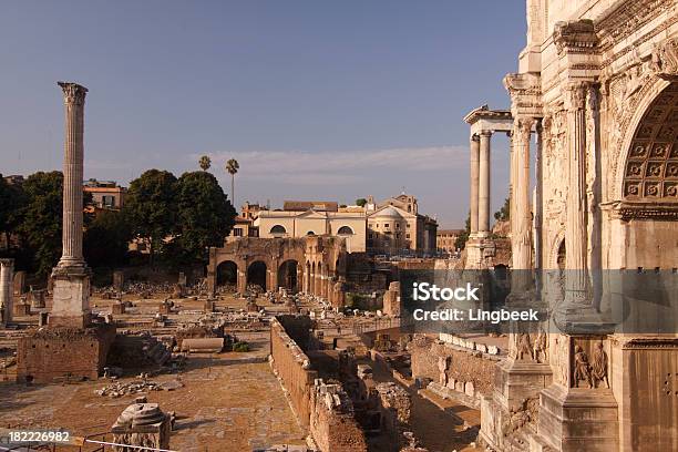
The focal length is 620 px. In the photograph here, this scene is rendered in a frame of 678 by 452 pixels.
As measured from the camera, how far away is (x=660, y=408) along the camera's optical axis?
8.90 metres

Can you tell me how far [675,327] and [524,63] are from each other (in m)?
5.91

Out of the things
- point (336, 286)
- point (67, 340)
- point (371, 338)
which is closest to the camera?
point (67, 340)

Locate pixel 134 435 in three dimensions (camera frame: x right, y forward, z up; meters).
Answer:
(-3.24, 9.80, -3.33)

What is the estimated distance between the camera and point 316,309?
4331 cm

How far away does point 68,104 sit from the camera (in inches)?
852

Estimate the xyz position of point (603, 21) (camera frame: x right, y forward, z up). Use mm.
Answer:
(3902, 9125, 3019)

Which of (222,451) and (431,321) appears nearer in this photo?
(222,451)

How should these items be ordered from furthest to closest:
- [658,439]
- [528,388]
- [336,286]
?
[336,286] > [528,388] > [658,439]

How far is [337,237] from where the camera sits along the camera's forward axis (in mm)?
53906

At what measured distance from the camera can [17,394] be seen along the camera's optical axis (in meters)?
18.2

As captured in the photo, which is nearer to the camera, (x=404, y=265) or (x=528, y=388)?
(x=528, y=388)

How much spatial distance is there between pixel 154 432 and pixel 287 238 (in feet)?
153

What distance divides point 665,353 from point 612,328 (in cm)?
84

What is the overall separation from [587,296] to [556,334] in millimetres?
1664

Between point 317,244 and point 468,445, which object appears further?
point 317,244

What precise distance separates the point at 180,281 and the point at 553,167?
154 ft

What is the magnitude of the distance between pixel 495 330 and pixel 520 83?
13.0 metres

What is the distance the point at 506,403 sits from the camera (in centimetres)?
1159

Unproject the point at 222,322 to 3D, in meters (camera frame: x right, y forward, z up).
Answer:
(-6.22, 32.91, -5.16)

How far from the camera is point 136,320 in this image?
36281 millimetres

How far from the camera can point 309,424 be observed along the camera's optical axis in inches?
560

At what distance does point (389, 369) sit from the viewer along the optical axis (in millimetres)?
25203
